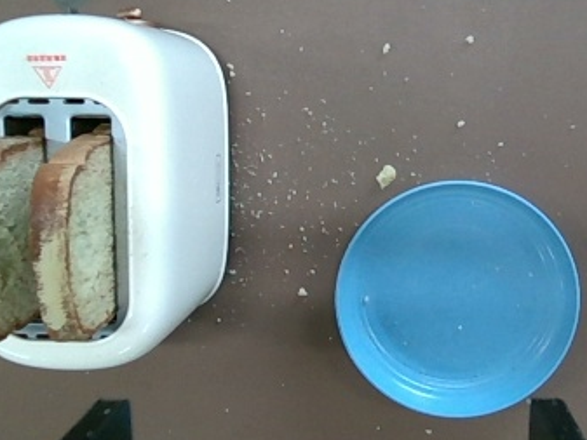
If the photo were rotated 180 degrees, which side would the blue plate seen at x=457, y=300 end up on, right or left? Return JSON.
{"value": "left"}
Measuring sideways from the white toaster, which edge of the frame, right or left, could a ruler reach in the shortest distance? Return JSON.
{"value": "left"}
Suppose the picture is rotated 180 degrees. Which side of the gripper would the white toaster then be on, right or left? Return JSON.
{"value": "right"}
